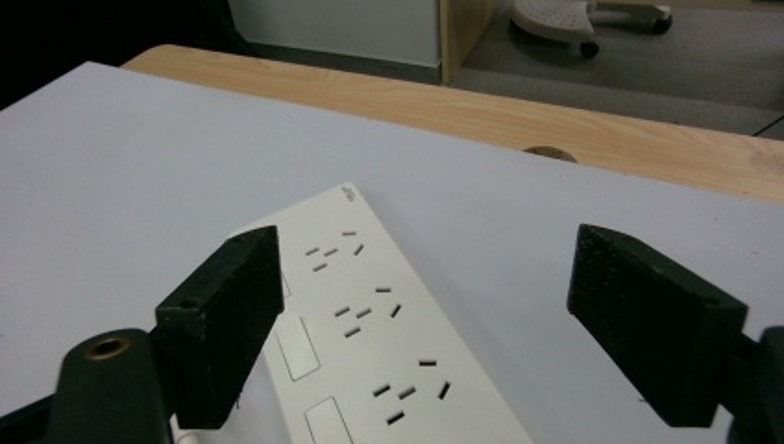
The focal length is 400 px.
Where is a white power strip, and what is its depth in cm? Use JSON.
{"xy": [381, 382], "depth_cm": 17.4}
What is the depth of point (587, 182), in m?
0.273
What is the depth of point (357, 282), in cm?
21.0
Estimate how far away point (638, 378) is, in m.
0.080
